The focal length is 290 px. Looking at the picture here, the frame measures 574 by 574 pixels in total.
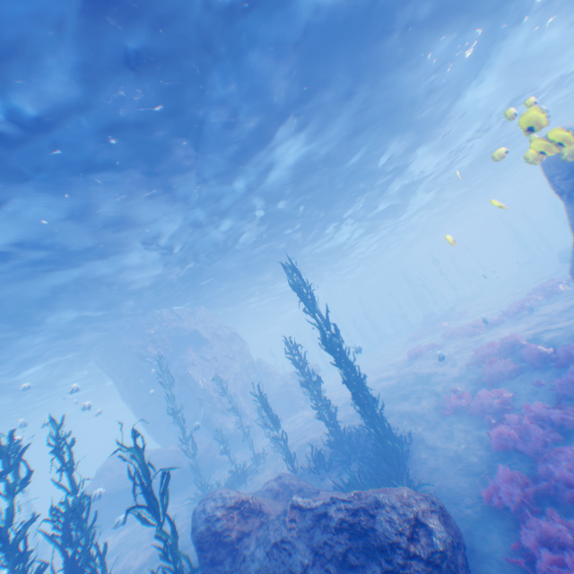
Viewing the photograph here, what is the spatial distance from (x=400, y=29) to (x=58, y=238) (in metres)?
15.7

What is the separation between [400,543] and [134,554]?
1251 centimetres

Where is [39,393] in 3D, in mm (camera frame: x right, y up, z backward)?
(-25102, -10797, -29156)

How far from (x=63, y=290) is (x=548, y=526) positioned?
20.2 meters

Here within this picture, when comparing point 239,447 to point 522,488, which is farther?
point 239,447

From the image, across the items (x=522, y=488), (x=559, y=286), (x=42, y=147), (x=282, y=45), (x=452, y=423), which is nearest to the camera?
(x=522, y=488)

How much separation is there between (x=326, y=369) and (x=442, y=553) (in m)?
42.0

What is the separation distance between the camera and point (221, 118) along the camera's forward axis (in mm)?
10492

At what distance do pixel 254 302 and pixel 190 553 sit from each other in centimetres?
2884

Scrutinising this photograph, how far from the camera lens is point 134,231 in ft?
45.2

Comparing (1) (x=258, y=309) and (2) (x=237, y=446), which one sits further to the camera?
(1) (x=258, y=309)

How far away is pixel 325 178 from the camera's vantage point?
58.0 ft

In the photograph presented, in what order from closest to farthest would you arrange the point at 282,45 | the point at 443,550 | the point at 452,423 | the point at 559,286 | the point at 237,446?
the point at 443,550 → the point at 282,45 → the point at 452,423 → the point at 559,286 → the point at 237,446

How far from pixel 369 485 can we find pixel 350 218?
21.3 meters

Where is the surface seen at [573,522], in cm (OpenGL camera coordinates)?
(590, -484, -591)

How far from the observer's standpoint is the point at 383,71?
12125mm

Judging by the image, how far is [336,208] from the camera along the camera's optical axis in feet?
74.6

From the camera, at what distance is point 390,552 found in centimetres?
518

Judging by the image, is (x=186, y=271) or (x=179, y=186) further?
(x=186, y=271)

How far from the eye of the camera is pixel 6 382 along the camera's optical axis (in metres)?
22.8

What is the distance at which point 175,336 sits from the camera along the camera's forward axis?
2475 cm

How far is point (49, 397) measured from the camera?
32250 mm

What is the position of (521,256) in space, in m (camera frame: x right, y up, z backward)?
(63.08, 8.08, -77.19)
